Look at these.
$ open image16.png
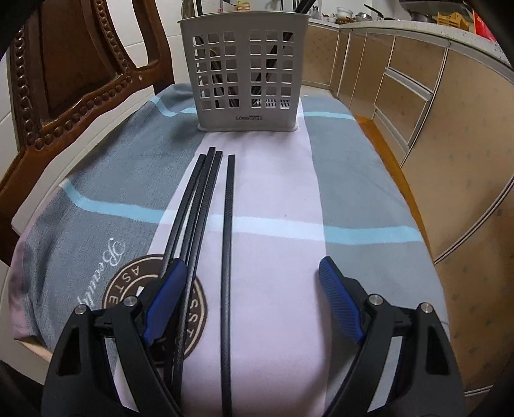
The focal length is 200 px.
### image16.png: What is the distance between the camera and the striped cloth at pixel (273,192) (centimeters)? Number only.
17.0

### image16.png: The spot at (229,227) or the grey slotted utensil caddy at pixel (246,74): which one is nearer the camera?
spot at (229,227)

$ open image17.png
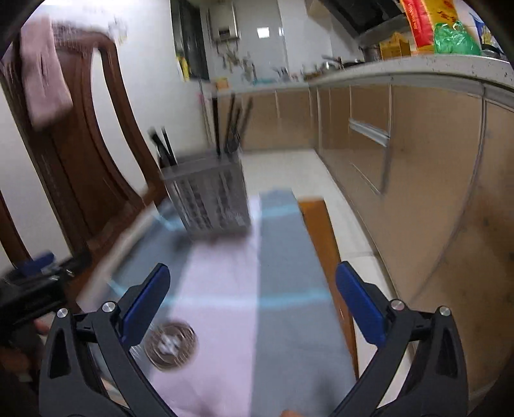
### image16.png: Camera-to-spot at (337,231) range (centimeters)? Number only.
14.2

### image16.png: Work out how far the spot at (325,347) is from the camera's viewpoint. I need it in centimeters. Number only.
8.9

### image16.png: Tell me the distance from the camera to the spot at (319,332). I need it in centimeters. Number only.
9.5

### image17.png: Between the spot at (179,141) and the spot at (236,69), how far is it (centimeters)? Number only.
159.4

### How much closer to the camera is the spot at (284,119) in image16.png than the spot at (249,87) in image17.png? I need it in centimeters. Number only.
166.1

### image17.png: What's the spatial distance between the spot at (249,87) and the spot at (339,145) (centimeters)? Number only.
130.2

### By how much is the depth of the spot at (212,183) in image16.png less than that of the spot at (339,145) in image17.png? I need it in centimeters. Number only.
102.6

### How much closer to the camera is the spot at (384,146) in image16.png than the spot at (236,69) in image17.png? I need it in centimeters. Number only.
193.8

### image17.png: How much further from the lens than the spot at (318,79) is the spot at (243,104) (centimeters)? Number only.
62.9

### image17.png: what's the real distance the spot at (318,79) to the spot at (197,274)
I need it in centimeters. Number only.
173.7

